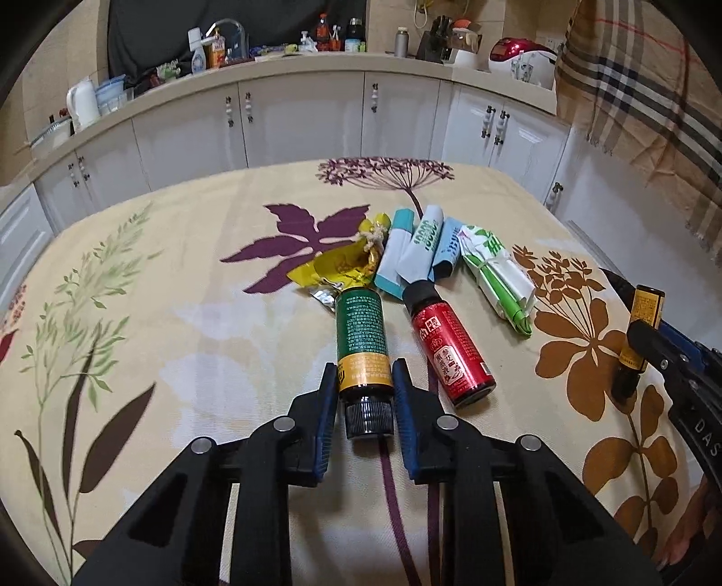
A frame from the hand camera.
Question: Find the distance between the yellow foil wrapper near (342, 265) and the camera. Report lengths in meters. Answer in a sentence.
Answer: The z-distance from the camera to the yellow foil wrapper near (342, 265) is 0.165 m.

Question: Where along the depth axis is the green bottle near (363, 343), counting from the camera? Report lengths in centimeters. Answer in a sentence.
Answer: The green bottle near (363, 343) sits 11.8 cm from the camera.

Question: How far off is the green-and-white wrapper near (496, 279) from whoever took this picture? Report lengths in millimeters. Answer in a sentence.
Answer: Measured from the camera, the green-and-white wrapper near (496, 279) is 155 mm away.

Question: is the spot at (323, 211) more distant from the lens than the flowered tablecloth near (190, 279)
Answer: Yes

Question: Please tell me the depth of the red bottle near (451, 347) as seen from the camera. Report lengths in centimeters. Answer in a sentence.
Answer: Measured from the camera, the red bottle near (451, 347) is 12.4 cm away.

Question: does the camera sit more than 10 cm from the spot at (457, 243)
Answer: Yes

